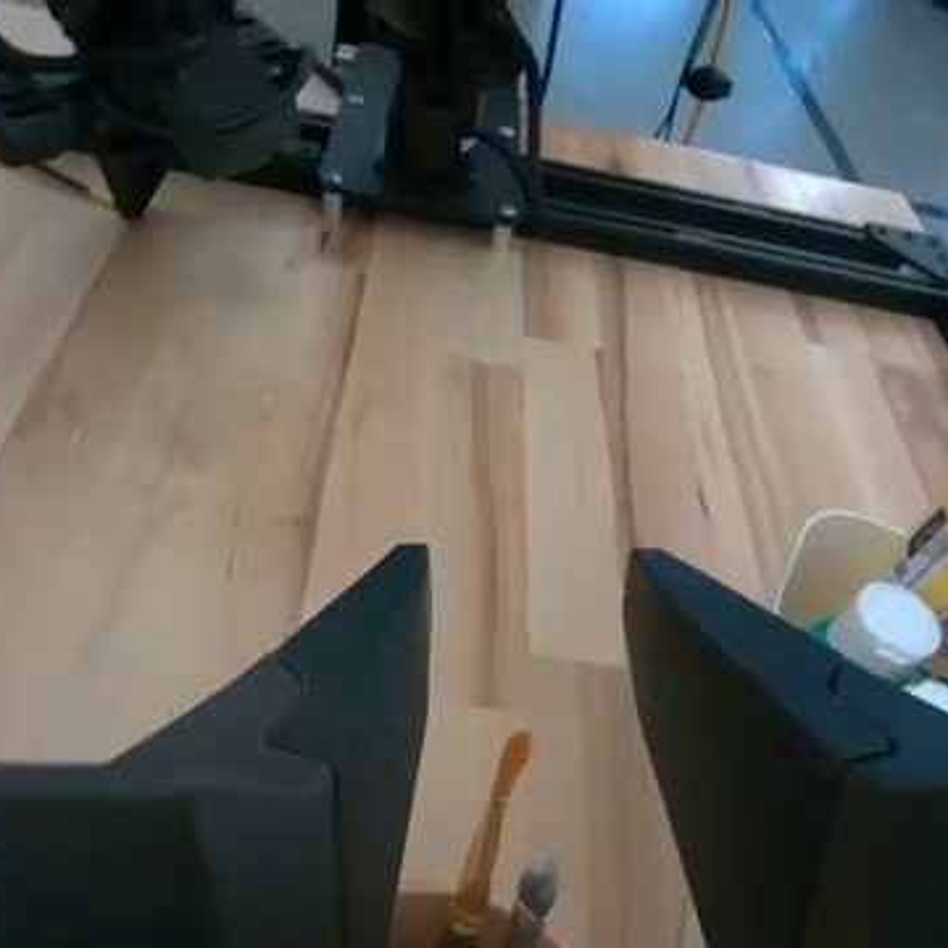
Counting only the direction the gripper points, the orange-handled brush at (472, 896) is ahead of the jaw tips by 0.023 meters.
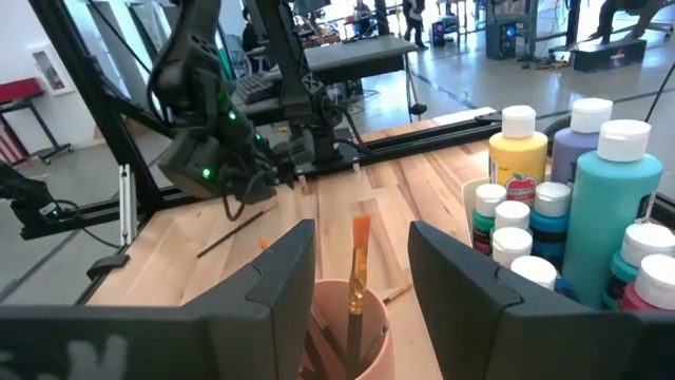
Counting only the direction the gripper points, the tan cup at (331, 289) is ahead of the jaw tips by 0.089 meters.
